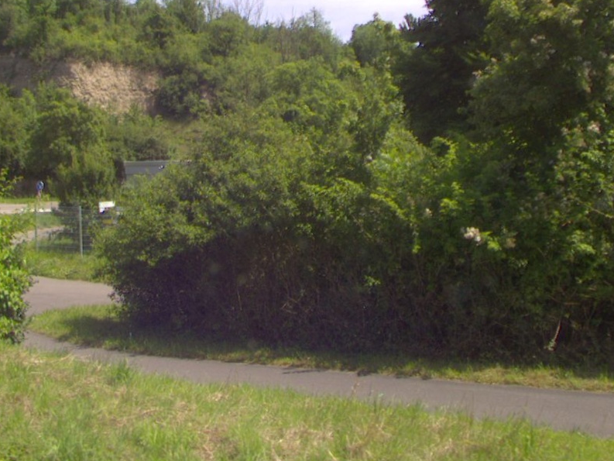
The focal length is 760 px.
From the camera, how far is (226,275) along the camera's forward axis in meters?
14.5

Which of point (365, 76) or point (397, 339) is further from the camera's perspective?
point (365, 76)

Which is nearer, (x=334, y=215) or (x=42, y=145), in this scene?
(x=334, y=215)

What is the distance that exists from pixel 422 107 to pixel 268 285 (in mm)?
10993

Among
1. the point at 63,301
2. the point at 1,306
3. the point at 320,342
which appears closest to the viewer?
the point at 1,306

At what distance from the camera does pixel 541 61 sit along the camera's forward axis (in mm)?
11683

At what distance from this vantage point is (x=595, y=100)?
12287 millimetres

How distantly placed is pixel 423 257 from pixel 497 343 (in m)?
1.72

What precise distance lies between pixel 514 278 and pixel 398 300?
1797 mm

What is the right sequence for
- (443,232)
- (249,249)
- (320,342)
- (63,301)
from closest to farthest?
(443,232)
(320,342)
(249,249)
(63,301)

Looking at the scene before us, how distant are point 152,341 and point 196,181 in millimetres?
3938

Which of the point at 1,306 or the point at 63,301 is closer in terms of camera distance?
the point at 1,306

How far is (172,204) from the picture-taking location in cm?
1585

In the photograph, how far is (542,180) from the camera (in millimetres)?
12055

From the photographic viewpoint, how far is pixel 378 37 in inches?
534

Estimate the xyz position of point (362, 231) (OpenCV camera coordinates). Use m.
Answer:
(0.89, 0.01, 12.88)

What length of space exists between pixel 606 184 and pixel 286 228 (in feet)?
16.5

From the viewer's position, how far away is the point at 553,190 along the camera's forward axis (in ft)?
39.8

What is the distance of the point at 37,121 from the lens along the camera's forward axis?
74960mm

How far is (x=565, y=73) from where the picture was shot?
11.9m

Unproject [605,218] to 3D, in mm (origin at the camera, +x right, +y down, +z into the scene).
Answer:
(4105, -182, 11398)

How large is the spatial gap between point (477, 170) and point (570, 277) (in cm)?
285

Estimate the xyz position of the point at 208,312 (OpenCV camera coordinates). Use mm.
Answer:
(-1996, 1602, 15300)
